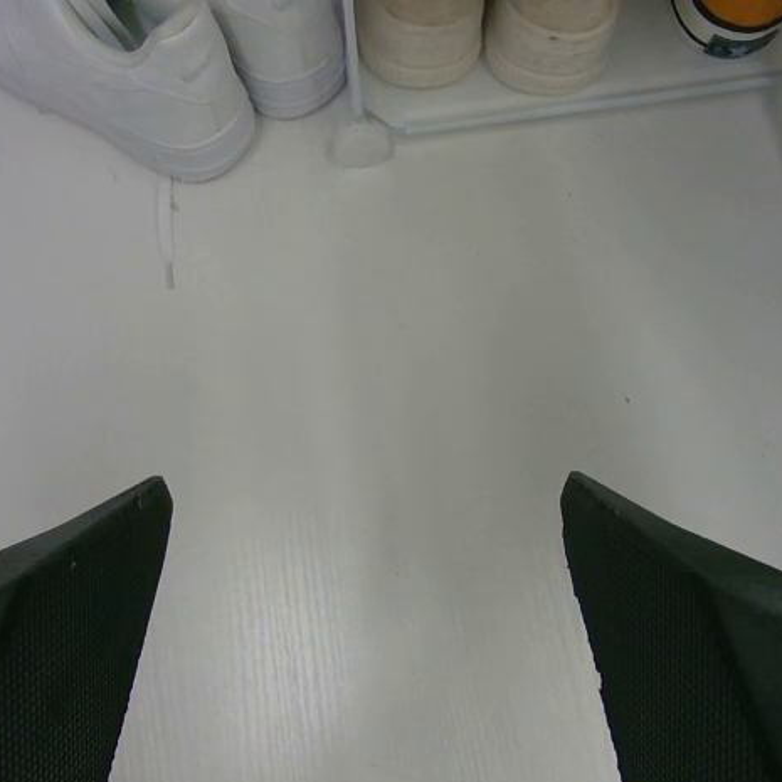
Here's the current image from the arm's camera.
Which side of the sneaker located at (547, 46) is the shoe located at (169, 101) not on, right or left?
[A] right
[B] left
A
From the camera's view, which of left or right makes the statement 'the sneaker lies to the ___ of the shoe' untrue?
[A] right
[B] left
B
